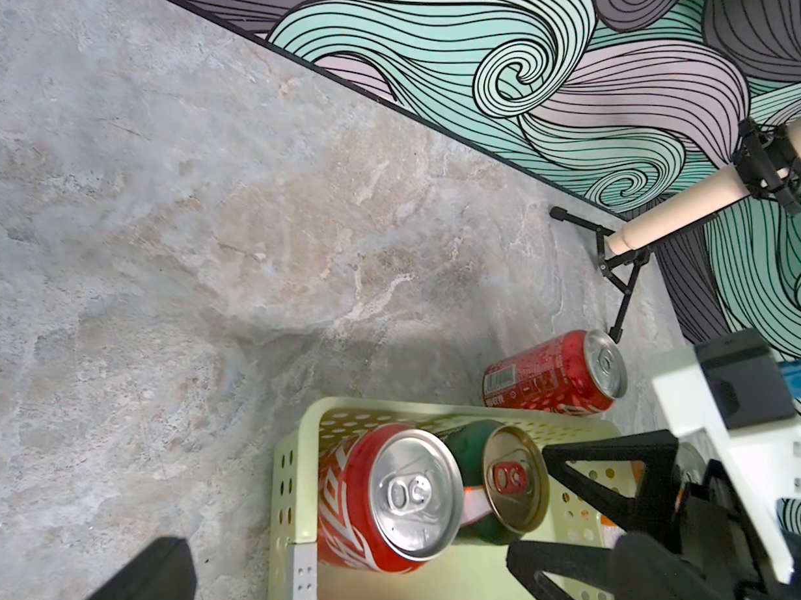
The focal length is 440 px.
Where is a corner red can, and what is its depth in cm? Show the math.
Pixel: (567, 376)
Edge pixels: (485, 372), (626, 372)
Apparent size = 626 - 485 = 141 px
Actual size ~ 11.9 cm
Depth = focal length * actual size / apparent size = 440 * 11.9 / 141 = 37.1 cm
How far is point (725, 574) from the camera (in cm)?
18.8
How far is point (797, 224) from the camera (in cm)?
68.6
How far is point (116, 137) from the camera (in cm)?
30.4
